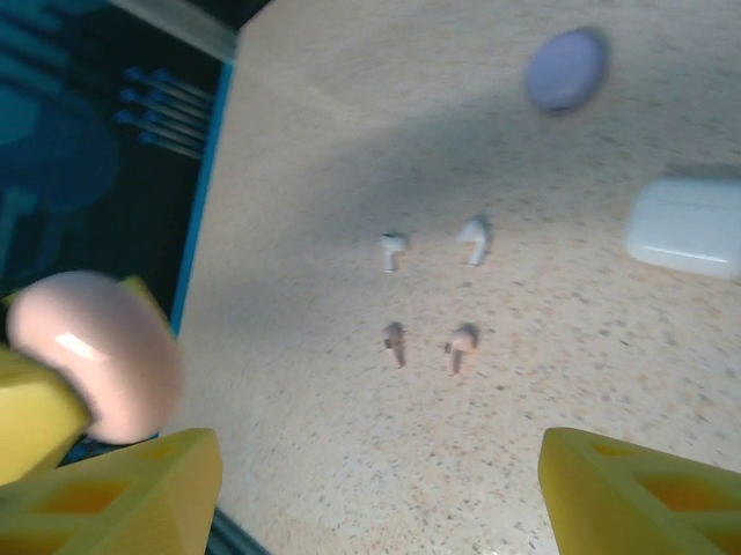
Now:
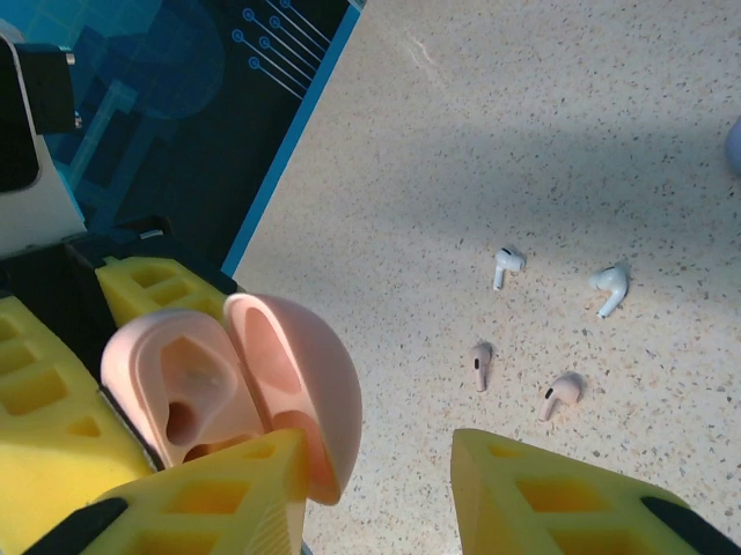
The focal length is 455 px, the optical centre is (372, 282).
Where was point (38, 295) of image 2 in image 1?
out of view
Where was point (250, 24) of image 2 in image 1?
[131, 104]
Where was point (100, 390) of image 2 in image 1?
moved
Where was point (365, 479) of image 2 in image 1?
[326, 487]
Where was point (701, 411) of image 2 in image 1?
[567, 319]
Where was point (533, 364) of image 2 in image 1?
[435, 328]
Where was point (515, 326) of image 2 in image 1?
[414, 299]
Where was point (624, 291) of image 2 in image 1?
[486, 238]
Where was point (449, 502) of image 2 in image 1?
[398, 479]
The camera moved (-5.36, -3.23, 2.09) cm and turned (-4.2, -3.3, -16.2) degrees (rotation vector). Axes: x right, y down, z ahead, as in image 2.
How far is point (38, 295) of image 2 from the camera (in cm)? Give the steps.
Match in image 1: out of view, so can't triangulate
Estimated depth: about 13.0 cm
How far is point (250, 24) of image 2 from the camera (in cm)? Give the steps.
Match in image 1: (131, 104)
Lens distortion: small
With the camera's turn undone = (131, 104) rotated by (4.2, 3.3, 16.2) degrees = (219, 12)
Shift in x = 219 - 250 = -31 px
Pixels from centre = 219 - 372 = -153 px
Depth = (focal length * move right - pixels from centre * move ahead) / shift = (455 * (-5.36) - (-153) * 2.09) / (-31) = (-2438.8 - (-319.77)) / (-31) = -2119.03 / (-31) = 68.4 cm
